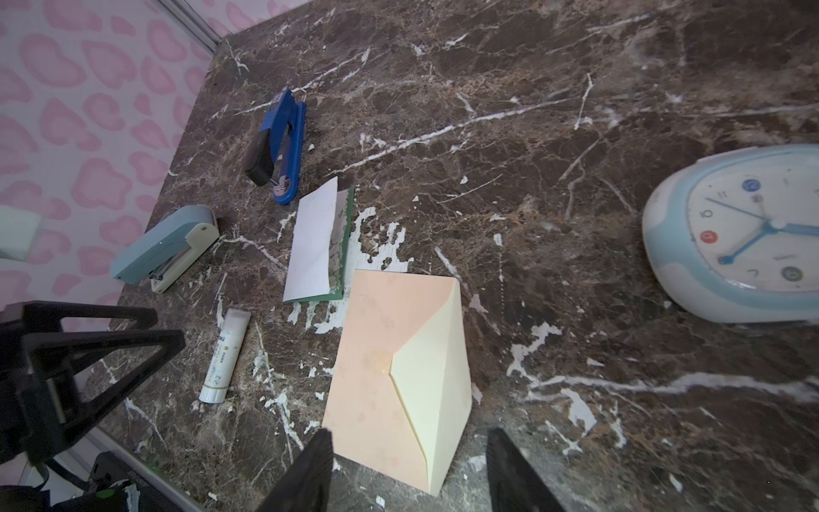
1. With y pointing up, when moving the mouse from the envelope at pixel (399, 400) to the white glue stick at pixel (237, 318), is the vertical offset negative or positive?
Positive.
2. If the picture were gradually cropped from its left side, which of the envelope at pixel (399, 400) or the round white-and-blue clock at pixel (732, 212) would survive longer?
The round white-and-blue clock.
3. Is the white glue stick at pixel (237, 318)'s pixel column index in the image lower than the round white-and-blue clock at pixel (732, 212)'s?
Yes.
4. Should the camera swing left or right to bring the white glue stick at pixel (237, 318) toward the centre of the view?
Left.
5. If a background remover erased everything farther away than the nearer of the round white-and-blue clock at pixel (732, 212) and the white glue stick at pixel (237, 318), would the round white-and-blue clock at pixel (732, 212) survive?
Yes.
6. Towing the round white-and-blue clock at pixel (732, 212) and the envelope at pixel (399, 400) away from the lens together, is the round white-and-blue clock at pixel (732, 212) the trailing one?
Yes.
